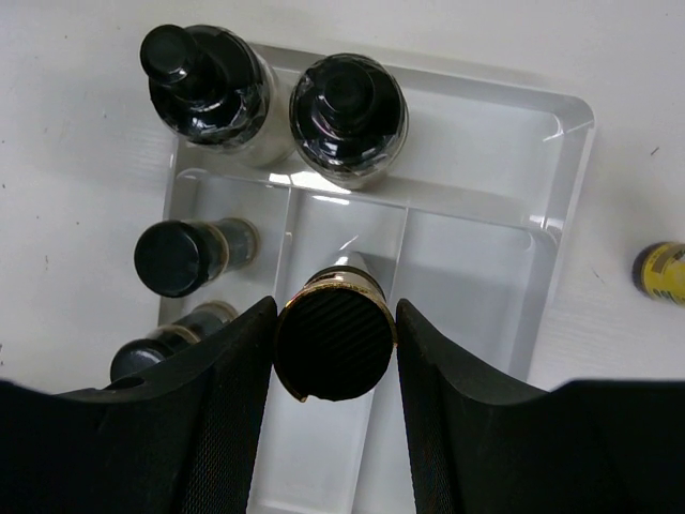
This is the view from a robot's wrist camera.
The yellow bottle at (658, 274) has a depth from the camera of 11.0 in.
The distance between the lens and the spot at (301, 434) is 13.2 in.
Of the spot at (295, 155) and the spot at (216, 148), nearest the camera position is the spot at (216, 148).
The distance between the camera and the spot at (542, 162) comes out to 11.9 in.
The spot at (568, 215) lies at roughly 10.9 in from the camera.
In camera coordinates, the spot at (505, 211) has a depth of 12.1 in.
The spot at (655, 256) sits 11.4 in from the camera.
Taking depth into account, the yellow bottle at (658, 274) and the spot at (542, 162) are 4.3 in apart.
